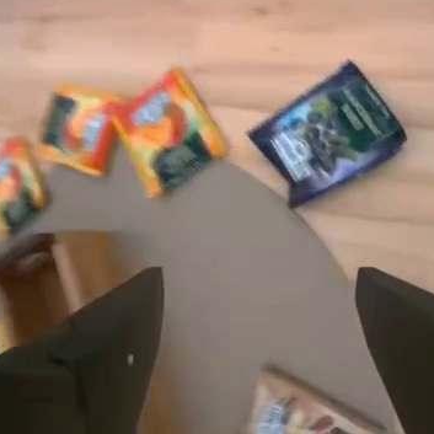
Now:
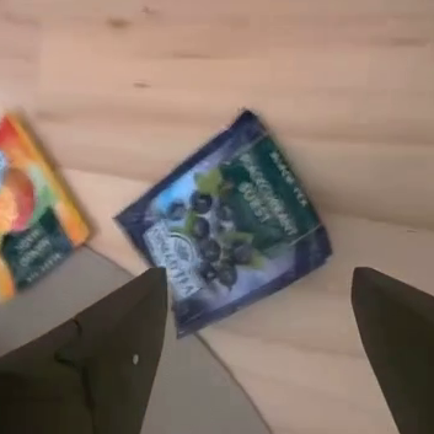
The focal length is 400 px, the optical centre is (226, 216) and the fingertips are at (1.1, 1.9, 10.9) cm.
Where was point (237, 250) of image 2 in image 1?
[338, 147]
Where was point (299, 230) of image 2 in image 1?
[382, 134]
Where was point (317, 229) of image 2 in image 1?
[395, 132]
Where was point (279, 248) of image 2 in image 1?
[367, 146]
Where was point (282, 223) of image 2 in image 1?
[371, 130]
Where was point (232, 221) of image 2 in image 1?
[336, 130]
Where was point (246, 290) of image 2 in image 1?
[342, 175]
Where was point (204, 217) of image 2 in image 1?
[317, 126]
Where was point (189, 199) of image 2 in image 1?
[306, 117]
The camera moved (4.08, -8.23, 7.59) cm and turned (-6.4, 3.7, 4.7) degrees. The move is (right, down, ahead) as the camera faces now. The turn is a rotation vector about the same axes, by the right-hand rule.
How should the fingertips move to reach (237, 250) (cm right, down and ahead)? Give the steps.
In image 1: (338, 147)
Lens distortion: small
Corrected for the turn = (338, 147) rotated by (6.4, -3.7, -4.7) degrees = (305, 93)
Disparity in y = 93 - 250 = -157 px
Pixels from centre = 93 - 216 = -123 px
Depth = (focal length · move down - pixels from centre · move ahead) / disparity = (400 · (-8.23) - (-123) · 7.59) / (-157) = (-3292 - (-933.57)) / (-157) = -2358.43 / (-157) = 15.0 cm
Right of the camera = (x - centre x) · depth / focal length = (237 - 226) · 15.0 / 400 = 0.4 cm
Down from the camera = (y - centre y) · depth / focal length = (250 - 216) · 15.0 / 400 = 1.3 cm
From the fingertips = (right, down, depth) - fingertips = (0.4, 1.3, 15.0) - (1.1, 1.9, 10.9) = (-0.7, -0.6, 4.1) cm
Between the fingers? no
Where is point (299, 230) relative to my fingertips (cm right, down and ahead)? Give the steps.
In image 1: (382, 134)
Lens distortion: small
Corrected for the turn = (382, 134) rotated by (6.4, -3.7, -4.7) degrees = (348, 77)
Disparity in y = 77 - 230 = -153 px
Pixels from centre = 77 - 216 = -139 px
Depth = (focal length · move down - pixels from centre · move ahead) / disparity = (400 · (-8.23) - (-139) · 7.59) / (-153) = (-3292 - (-1055.01)) / (-153) = -2236.99 / (-153) = 14.6 cm
Right of the camera = (x - centre x) · depth / focal length = (299 - 226) · 14.6 / 400 = 2.7 cm
Down from the camera = (y - centre y) · depth / focal length = (230 - 216) · 14.6 / 400 = 0.5 cm
From the fingertips = (right, down, depth) - fingertips = (2.7, 0.5, 14.6) - (1.1, 1.9, 10.9) = (1.6, -1.4, 3.7) cm
Between the fingers? no
